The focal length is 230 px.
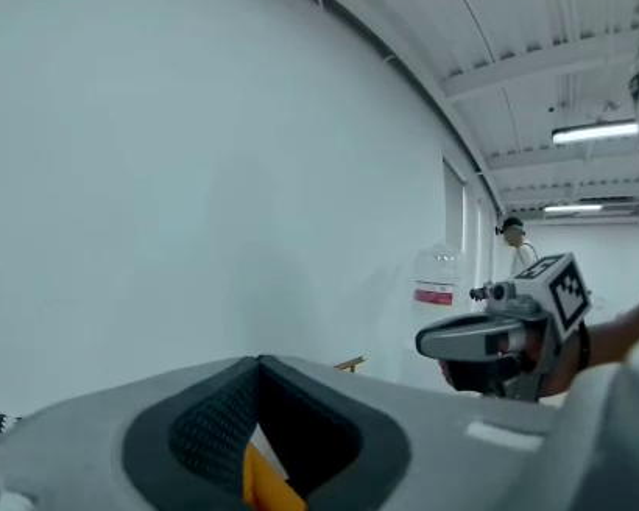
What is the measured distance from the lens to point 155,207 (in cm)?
53.1

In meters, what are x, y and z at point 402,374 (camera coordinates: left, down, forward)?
(-0.451, 0.610, 1.178)

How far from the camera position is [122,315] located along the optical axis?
474 mm

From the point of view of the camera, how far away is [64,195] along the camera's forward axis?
35.7 cm

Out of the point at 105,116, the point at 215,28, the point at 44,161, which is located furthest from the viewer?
the point at 215,28

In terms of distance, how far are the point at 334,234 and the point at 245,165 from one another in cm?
47.5

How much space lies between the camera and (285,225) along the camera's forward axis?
0.844m

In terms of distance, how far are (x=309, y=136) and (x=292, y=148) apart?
0.401ft

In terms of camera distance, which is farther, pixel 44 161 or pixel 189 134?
pixel 189 134

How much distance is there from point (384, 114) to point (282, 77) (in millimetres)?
769

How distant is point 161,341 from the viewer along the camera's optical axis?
0.547 meters

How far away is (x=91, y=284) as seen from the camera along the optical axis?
1.366 feet

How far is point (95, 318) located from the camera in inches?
16.65

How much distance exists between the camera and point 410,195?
5.064 ft

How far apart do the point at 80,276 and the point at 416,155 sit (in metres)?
1.978

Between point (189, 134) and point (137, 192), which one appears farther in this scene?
point (189, 134)

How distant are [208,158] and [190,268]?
1.147 ft

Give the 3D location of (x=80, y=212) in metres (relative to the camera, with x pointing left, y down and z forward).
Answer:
(0.591, -0.108, 0.390)

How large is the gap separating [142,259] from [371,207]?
41.53 inches

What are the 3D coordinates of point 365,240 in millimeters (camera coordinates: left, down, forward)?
(-226, -72, 1180)

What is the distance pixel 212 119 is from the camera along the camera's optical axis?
634mm

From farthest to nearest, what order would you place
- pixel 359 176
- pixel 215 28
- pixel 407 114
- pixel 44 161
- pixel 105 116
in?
1. pixel 407 114
2. pixel 359 176
3. pixel 215 28
4. pixel 105 116
5. pixel 44 161

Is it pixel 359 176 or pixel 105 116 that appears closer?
pixel 105 116
